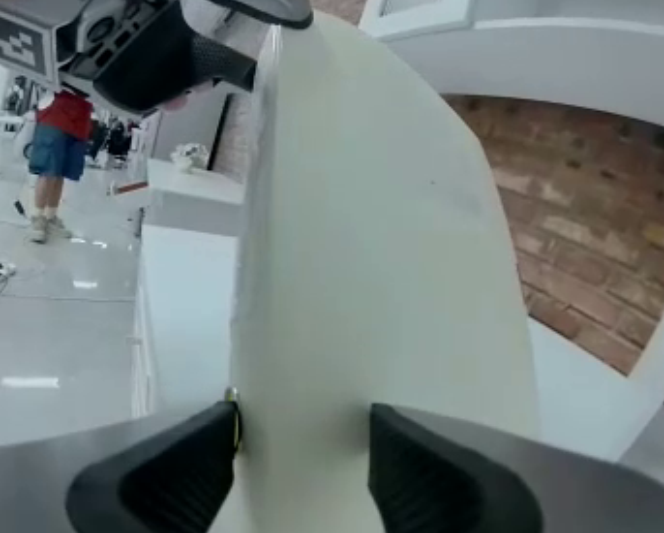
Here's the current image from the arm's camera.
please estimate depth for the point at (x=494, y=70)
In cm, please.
Somewhere near 47.5 cm.

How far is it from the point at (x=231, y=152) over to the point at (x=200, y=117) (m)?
Somewhere around 0.508 m.

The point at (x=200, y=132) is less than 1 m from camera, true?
no

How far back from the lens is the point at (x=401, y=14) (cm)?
Roughly 46.9 cm.

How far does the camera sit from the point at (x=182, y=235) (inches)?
Depth: 21.0 in.

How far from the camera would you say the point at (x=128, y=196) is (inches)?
Maybe 61.1 in.

